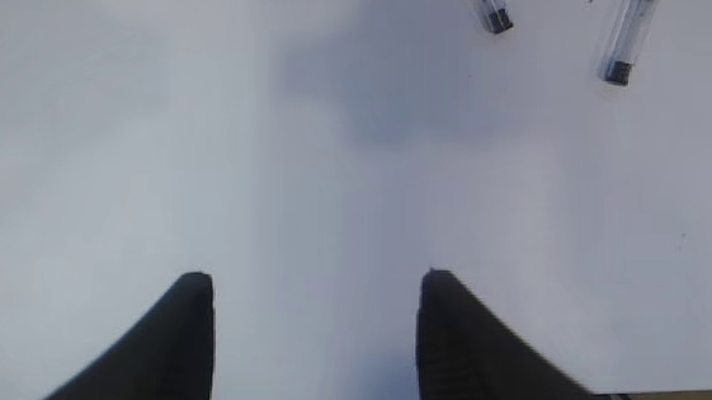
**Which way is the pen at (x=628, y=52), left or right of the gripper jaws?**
right

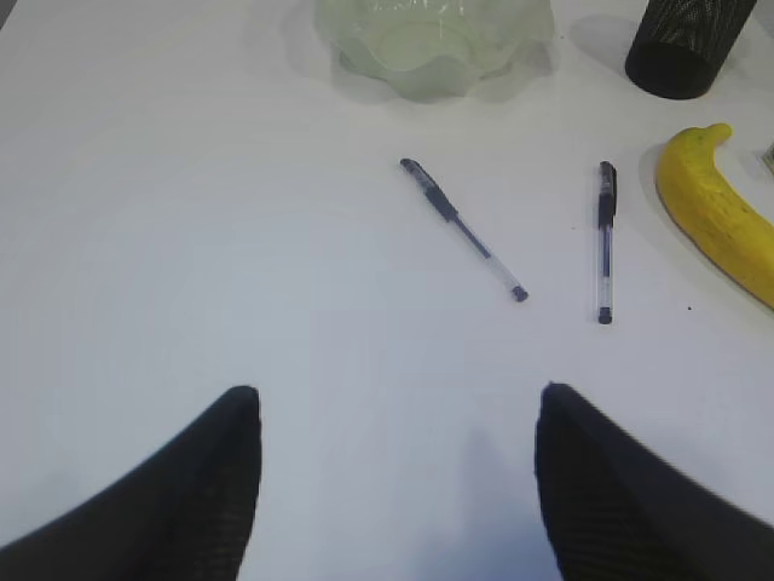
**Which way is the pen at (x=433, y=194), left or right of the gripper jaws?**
right

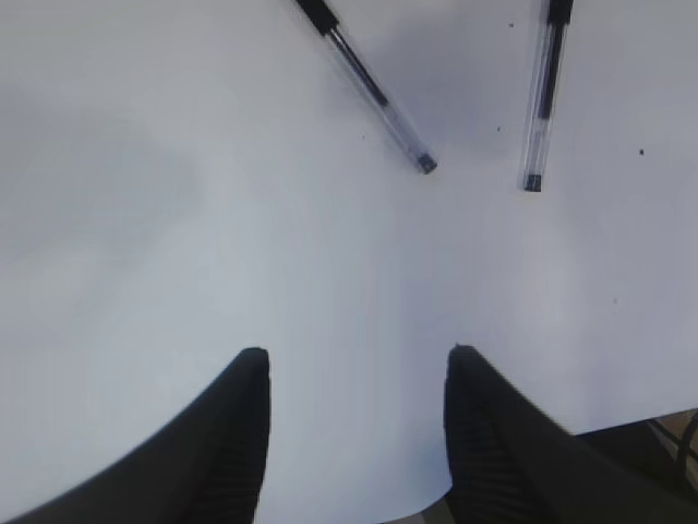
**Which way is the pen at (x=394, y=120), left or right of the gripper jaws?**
right

